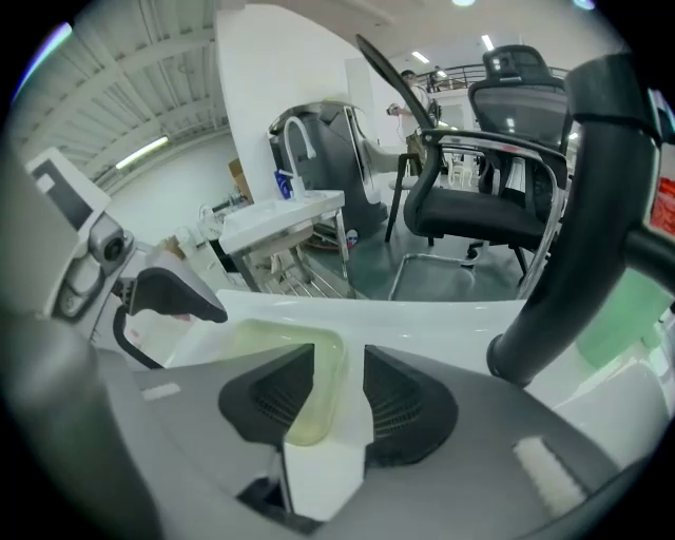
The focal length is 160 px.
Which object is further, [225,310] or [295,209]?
[295,209]

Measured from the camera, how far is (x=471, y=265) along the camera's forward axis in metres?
0.823

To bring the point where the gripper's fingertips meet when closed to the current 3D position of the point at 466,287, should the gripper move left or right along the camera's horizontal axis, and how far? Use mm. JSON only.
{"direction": "right", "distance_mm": 680}

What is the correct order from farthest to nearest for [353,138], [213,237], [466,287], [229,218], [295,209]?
[213,237]
[353,138]
[229,218]
[466,287]
[295,209]

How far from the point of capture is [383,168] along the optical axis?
0.949 metres

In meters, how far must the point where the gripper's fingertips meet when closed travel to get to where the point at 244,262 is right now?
0.487

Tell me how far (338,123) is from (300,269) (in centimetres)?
96.6

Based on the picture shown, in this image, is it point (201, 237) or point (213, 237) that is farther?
point (201, 237)

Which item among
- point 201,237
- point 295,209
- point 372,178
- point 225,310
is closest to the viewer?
point 225,310

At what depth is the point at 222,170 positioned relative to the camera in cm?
308.7

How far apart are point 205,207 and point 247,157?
3.567 meters

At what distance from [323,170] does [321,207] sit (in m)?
0.560

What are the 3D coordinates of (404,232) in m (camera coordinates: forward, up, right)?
(1.269, 0.287, 0.543)

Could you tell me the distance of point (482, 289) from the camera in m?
0.671

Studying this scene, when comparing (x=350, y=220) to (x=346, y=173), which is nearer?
(x=346, y=173)

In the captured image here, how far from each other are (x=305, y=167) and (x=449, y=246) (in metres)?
1.163

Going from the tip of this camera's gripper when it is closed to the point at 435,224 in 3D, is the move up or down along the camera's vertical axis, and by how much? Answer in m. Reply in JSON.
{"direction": "up", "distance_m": 0.168}

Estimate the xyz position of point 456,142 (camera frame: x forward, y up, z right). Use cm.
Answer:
(24.5, 26.8, 25.1)

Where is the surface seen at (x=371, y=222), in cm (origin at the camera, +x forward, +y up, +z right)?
(130.0, 37.8, 26.7)

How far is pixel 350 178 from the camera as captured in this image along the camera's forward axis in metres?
1.040

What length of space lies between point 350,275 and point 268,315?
0.678 meters

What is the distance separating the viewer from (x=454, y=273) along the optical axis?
802 millimetres

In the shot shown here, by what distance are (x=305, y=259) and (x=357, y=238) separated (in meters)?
0.452

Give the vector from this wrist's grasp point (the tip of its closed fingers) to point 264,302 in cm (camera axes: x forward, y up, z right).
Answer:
(5.9, 1.3, -7.8)

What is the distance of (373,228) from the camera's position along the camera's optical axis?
1339mm

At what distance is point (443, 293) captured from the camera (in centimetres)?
71.3

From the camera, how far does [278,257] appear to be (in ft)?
4.706
